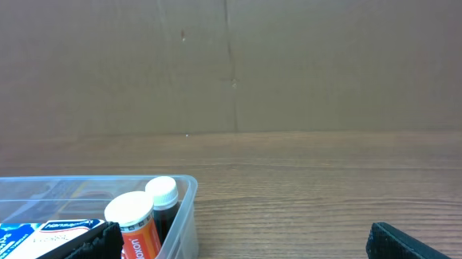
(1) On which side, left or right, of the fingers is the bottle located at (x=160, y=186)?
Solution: left
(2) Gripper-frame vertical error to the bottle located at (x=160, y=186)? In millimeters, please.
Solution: 74 mm down
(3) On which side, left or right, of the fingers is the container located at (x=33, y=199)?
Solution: left
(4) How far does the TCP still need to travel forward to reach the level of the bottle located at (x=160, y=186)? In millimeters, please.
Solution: 141 mm
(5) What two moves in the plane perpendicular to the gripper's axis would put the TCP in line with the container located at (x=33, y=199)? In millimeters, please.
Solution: 271 mm left / 135 mm down
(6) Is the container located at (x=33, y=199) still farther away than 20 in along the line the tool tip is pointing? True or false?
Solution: false
